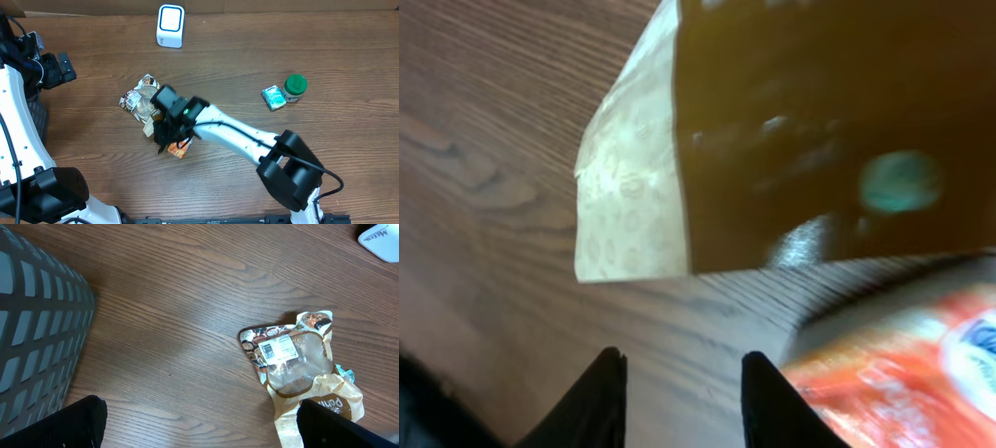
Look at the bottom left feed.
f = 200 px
The forward offset of the grey basket near x=31, y=349 from the gripper's fingertips along the gripper's axis is 69 mm.
The side-to-side move that centers the gripper on the grey basket near x=31, y=349 is 136 mm left.
